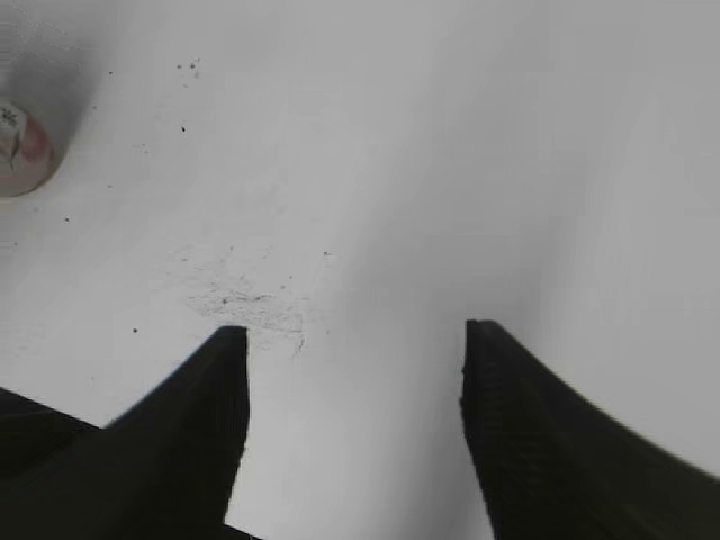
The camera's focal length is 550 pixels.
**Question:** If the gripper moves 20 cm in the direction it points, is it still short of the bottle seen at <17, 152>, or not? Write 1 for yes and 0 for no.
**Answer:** 1

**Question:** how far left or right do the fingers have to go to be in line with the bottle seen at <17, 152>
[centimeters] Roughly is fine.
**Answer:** Left: 21 cm.

